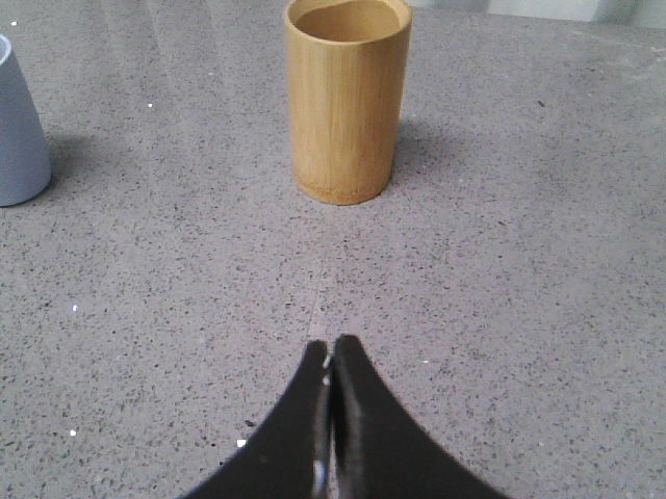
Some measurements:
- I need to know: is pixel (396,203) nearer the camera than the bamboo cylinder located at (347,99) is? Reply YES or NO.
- NO
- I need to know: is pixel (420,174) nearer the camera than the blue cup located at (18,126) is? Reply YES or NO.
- NO
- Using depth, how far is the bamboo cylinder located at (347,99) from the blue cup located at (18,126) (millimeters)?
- 221 millimeters
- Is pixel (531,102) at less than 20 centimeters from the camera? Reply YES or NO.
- NO
